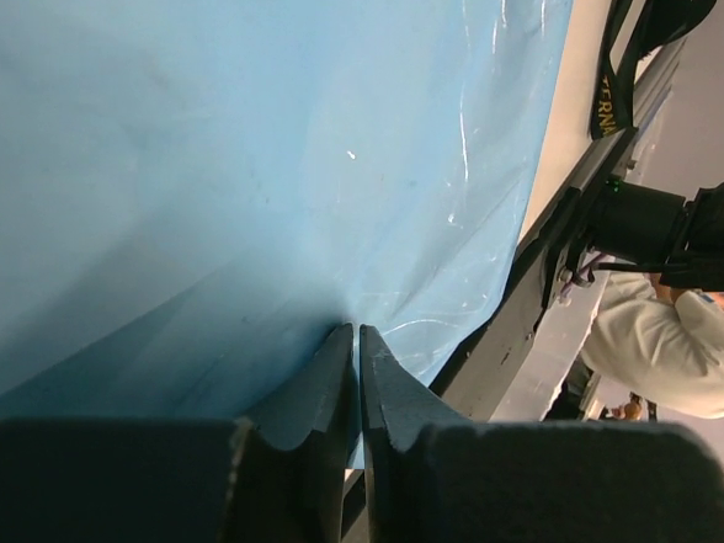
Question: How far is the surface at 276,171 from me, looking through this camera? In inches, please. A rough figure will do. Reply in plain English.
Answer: The surface at 276,171 appears at a camera distance of 4 in.

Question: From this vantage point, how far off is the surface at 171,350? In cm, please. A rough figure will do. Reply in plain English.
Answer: The surface at 171,350 sits 9 cm from the camera.

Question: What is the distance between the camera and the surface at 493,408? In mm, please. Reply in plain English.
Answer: The range from the camera to the surface at 493,408 is 381 mm.

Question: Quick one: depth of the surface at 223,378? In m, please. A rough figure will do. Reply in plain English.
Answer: In camera coordinates, the surface at 223,378 has a depth of 0.11 m.

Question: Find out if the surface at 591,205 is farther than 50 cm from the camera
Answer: no

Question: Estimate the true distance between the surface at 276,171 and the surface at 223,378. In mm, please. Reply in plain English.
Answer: The real-world distance between the surface at 276,171 and the surface at 223,378 is approximately 48 mm.

